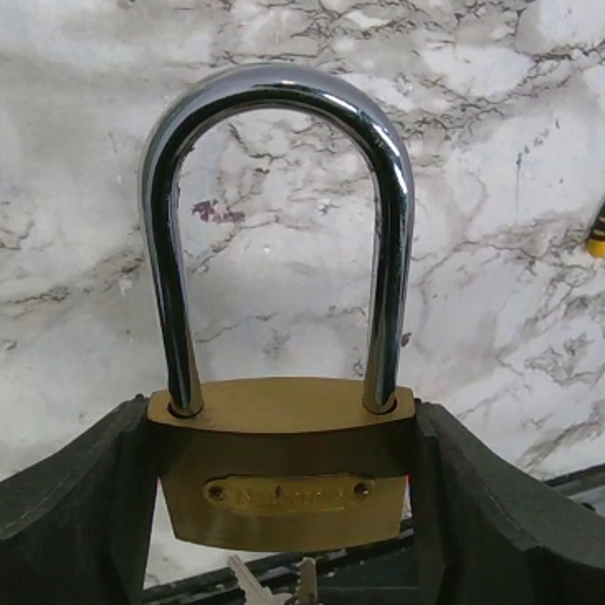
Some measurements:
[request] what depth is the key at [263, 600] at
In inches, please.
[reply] 8.2 in
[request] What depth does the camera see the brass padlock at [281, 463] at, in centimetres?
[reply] 13.8 cm
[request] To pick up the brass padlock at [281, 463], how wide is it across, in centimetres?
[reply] 4.6 cm
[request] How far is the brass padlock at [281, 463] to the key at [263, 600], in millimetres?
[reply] 92 mm
